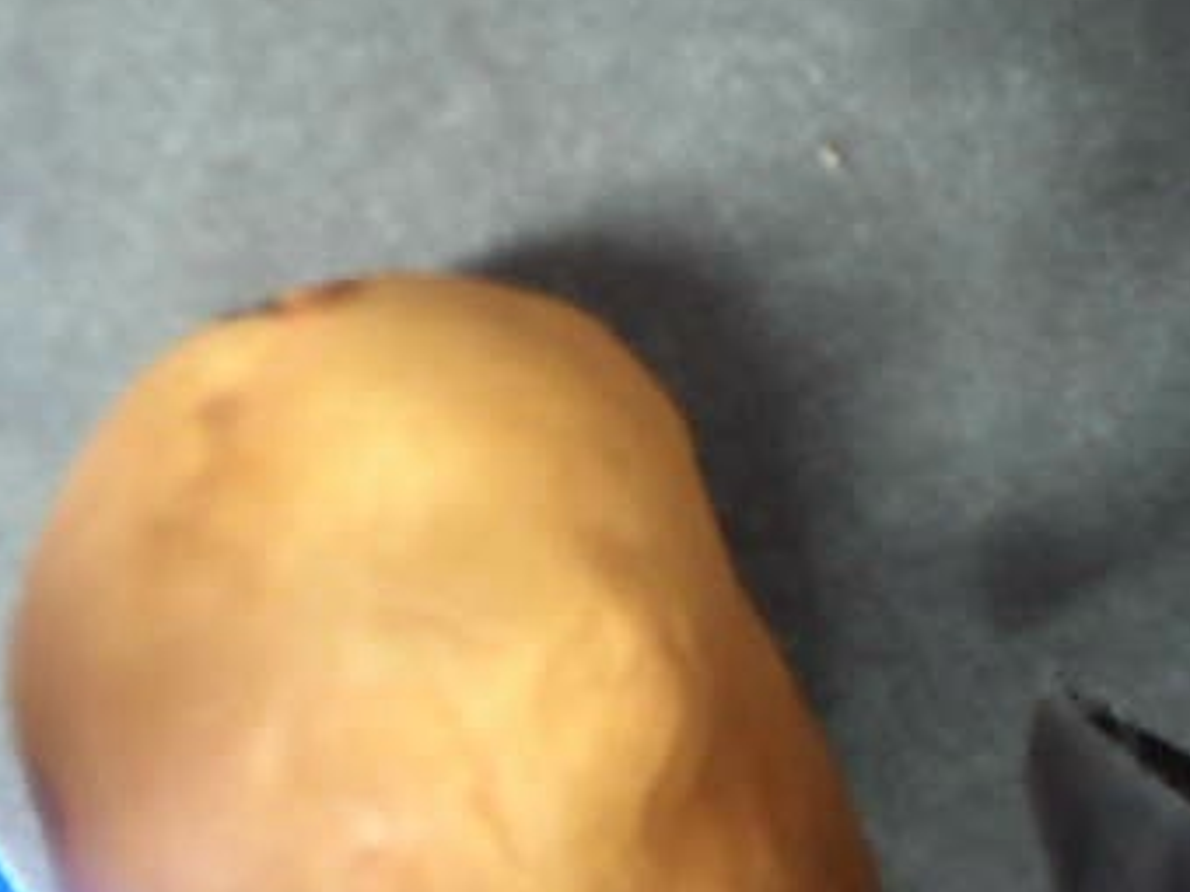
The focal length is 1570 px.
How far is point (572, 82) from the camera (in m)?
0.143
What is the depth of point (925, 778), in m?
0.152
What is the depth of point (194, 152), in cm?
14.7
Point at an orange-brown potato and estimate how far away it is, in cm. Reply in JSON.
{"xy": [456, 823], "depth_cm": 8.9}
